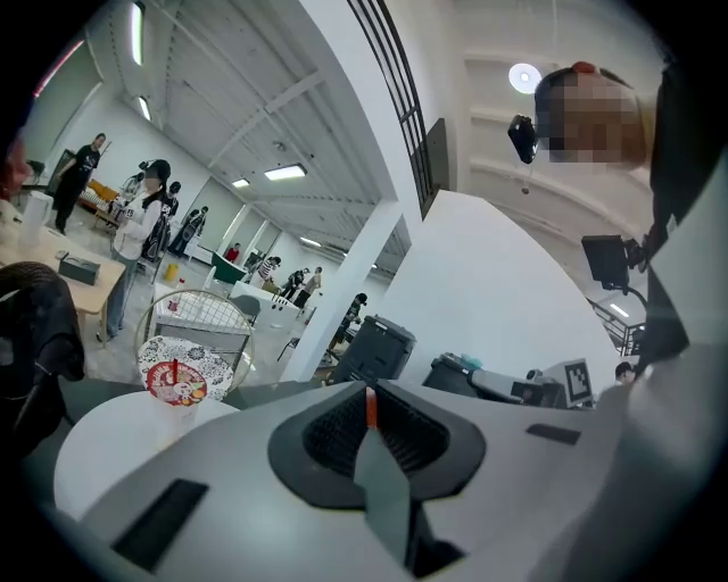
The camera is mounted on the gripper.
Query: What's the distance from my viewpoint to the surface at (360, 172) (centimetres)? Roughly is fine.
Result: About 199 centimetres.
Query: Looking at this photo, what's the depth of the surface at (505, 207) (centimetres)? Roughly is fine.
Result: About 404 centimetres.
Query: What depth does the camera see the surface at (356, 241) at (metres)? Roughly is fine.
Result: About 1.90 metres.
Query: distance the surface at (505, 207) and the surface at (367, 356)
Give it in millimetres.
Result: About 5809 millimetres.
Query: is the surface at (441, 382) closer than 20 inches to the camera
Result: No.
